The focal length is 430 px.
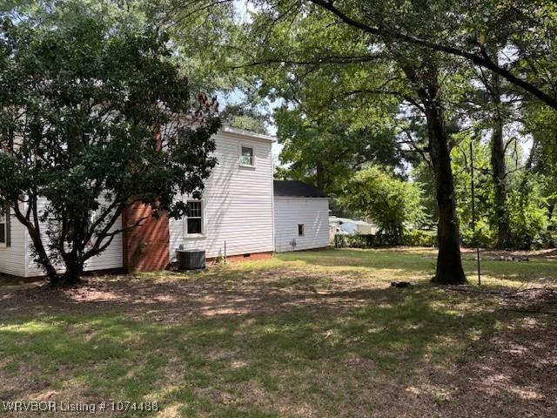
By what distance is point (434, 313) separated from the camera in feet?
22.6

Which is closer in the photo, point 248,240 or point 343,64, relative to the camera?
point 343,64

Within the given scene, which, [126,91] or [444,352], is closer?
[444,352]

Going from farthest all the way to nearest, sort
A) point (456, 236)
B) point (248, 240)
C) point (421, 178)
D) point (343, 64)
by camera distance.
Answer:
point (421, 178), point (248, 240), point (456, 236), point (343, 64)

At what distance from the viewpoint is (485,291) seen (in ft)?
29.2

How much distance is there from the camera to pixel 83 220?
9617 millimetres

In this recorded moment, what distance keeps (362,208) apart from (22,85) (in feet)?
67.7

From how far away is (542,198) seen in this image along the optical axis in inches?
830

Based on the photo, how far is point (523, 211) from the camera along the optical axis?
811 inches

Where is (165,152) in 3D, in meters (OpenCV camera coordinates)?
(-2.42, -1.21, 9.17)

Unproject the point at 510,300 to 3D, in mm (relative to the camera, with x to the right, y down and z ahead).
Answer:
(4317, 1709, 7949)

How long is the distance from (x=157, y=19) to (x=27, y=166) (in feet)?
13.1

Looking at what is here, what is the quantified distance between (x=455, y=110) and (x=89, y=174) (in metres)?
7.09

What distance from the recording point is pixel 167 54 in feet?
30.4

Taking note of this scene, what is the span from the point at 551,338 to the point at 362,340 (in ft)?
8.00

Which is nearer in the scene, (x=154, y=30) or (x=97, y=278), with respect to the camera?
(x=154, y=30)

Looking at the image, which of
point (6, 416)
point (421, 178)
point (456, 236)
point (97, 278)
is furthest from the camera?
point (421, 178)

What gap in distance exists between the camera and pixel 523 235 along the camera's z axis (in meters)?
20.7

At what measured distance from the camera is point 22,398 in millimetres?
3832

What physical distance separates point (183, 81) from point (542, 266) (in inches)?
476

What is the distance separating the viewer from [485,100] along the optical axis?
29.6 ft

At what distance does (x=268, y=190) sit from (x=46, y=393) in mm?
14426

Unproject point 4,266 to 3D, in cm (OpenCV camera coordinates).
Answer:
(-773, 161, 1205)
